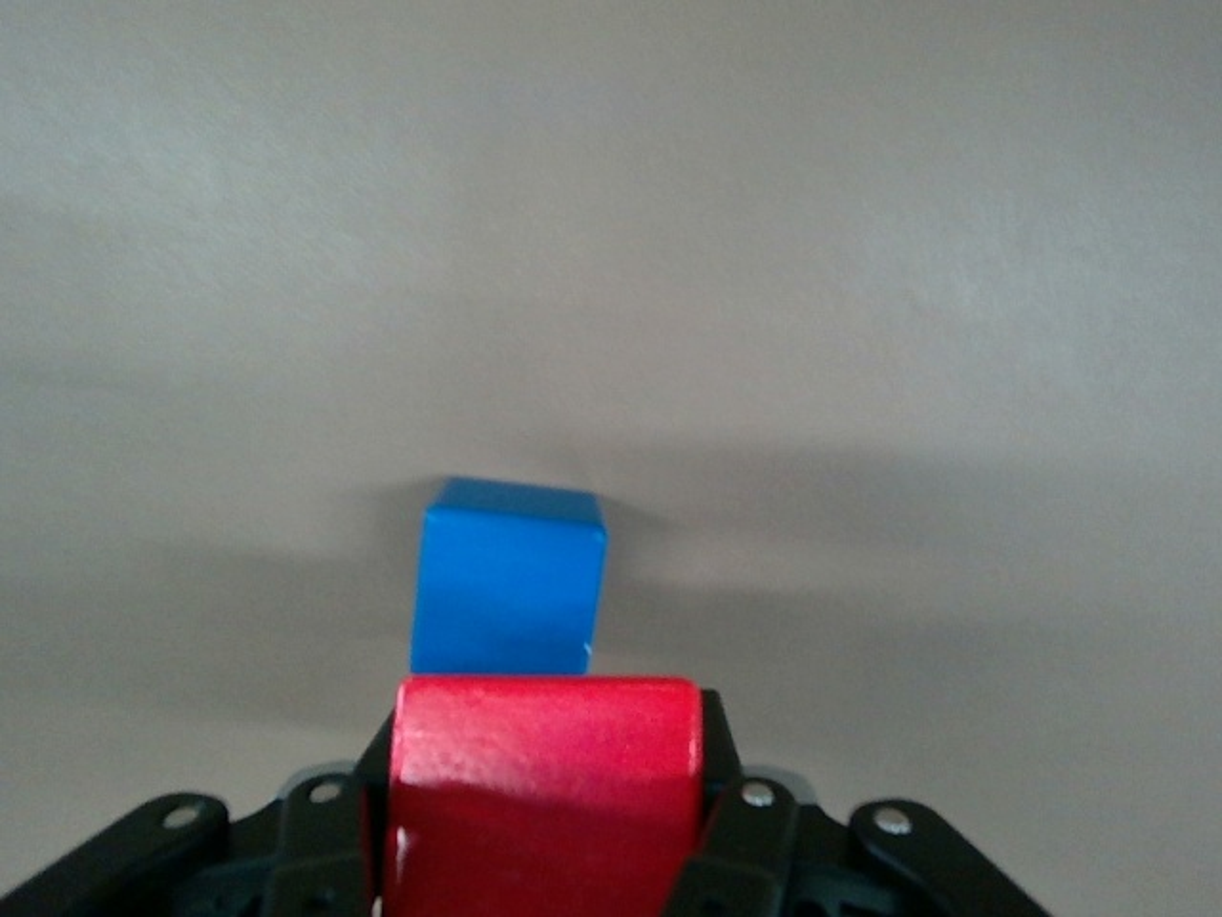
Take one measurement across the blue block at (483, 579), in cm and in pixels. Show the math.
Actual size ≈ 5.0 cm
Edge pixels: (420, 573), (598, 592)
Size in the image = √((598 - 420)² + (592 - 573)²) = 179 px
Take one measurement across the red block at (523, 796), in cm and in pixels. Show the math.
Actual size ≈ 5.0 cm
Edge pixels: (390, 796), (699, 796)
Size in the image = 699 - 390 = 309 px
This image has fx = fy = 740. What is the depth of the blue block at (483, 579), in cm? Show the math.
Depth = focal length × actual size / size in the image = 740 × 5.0 / 179 = 20.7 cm
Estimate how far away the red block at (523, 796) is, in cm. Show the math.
Depth = focal length × actual size / size in the image = 740 × 5.0 / 309 = 12.0 cm
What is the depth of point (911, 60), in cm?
23.3
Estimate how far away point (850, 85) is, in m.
0.23
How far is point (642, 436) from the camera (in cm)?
24.8
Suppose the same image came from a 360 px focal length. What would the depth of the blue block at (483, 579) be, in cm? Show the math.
Depth = focal length × actual size / size in the image = 360 × 5.0 / 179 = 10.1 cm
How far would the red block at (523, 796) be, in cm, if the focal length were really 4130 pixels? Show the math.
Depth = focal length × actual size / size in the image = 4130 × 5.0 / 309 = 66.8 cm
